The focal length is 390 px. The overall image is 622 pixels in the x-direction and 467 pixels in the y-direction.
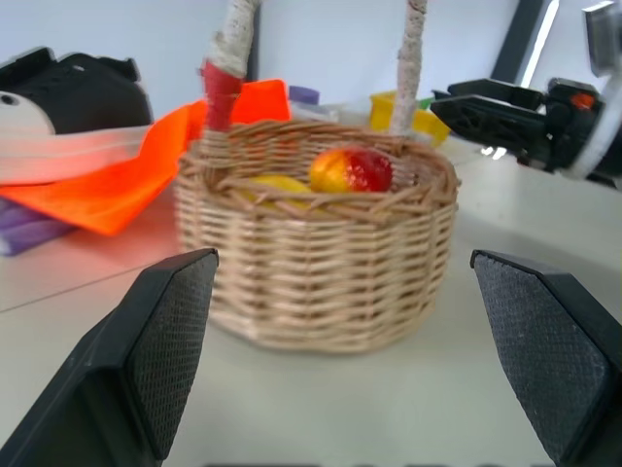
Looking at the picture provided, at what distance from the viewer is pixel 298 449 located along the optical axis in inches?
7.42

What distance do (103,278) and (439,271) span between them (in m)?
0.243

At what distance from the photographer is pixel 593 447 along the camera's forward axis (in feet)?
0.202

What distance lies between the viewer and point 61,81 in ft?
1.148

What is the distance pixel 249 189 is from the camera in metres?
0.201

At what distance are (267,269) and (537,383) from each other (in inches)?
6.05

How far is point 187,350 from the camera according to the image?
0.081 m

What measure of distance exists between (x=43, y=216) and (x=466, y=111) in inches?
13.27

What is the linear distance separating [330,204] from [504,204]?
0.397 m

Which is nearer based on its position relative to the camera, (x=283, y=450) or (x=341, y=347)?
(x=283, y=450)

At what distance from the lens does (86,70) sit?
0.374 metres

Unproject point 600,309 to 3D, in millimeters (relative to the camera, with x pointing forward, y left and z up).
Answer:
(67, -51, -13)

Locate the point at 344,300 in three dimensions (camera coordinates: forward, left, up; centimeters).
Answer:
(21.9, -1.9, -3.7)

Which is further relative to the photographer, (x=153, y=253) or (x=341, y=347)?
(x=153, y=253)

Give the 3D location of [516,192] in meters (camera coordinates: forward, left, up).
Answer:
(0.562, -0.302, 0.063)

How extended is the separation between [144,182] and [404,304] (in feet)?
0.771

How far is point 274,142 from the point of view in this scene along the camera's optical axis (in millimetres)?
351

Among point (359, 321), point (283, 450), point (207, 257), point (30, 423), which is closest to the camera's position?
point (30, 423)

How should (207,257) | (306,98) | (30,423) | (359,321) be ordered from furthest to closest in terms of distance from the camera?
(306,98) > (359,321) > (207,257) > (30,423)

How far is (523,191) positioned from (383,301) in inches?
17.79

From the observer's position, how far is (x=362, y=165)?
0.890ft

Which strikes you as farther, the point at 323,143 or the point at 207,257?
the point at 323,143

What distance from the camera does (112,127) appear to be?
0.386m
